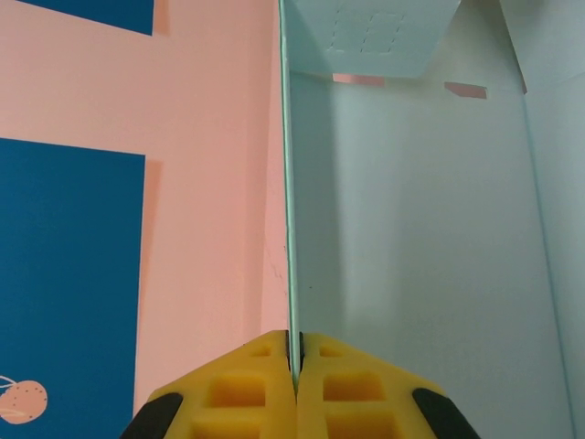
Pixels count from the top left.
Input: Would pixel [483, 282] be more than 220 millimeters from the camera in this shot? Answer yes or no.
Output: No
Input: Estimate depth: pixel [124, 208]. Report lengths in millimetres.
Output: Its depth is about 351 millimeters.
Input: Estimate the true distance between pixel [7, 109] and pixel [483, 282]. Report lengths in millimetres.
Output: The distance is about 388 millimeters.
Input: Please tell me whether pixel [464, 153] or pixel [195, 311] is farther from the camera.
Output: Pixel [195, 311] is further.
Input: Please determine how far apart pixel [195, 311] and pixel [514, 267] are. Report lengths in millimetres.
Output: Looks like 309 millimeters.
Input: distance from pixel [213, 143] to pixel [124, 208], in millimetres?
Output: Close to 113 millimeters.
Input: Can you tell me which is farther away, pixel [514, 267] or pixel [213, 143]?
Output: That would be pixel [213, 143].
